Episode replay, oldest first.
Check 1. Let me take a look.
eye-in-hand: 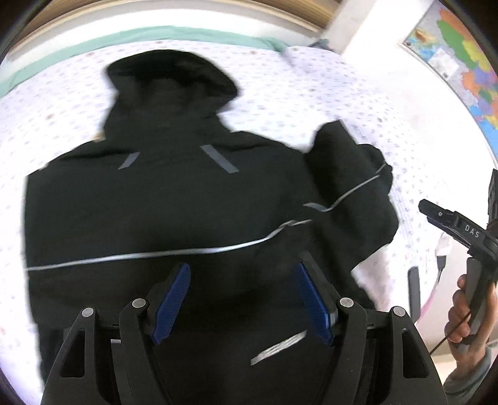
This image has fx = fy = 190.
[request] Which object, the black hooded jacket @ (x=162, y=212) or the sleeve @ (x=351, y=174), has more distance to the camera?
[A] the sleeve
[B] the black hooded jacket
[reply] A
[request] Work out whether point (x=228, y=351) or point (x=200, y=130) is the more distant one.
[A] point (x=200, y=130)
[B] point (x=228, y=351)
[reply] A
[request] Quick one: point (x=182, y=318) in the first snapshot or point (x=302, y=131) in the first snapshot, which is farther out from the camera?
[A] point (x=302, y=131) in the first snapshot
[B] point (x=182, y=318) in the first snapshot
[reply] A
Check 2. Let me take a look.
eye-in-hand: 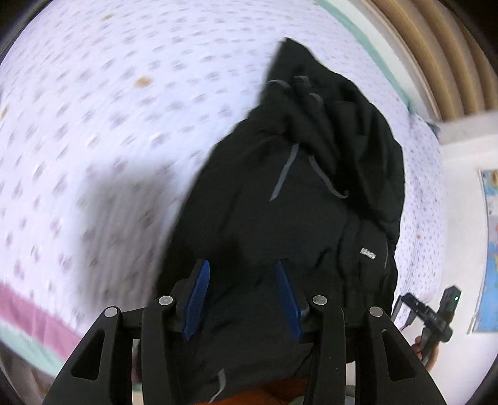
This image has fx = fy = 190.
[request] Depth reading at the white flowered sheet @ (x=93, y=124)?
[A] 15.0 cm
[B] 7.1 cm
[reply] A
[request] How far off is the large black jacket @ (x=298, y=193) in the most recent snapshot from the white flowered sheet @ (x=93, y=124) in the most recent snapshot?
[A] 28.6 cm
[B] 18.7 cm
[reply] A
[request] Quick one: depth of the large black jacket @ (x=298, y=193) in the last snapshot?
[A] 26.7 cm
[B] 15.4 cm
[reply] A
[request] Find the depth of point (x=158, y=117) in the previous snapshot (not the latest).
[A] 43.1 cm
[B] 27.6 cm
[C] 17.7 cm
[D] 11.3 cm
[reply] B
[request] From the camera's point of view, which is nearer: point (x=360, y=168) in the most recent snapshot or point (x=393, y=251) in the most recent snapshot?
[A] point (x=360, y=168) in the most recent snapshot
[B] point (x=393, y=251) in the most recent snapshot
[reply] A
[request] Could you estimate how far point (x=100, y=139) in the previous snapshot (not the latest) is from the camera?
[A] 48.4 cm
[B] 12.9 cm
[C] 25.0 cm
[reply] C
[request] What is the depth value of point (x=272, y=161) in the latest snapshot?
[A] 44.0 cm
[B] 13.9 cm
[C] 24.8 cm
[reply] C
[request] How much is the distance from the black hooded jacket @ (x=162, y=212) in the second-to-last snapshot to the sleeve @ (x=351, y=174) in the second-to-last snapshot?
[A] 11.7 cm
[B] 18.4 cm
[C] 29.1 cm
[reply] C
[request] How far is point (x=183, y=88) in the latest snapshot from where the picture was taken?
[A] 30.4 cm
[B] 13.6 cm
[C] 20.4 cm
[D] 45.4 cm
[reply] C
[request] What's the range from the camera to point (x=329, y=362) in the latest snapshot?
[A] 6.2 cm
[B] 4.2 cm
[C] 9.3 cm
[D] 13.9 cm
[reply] B
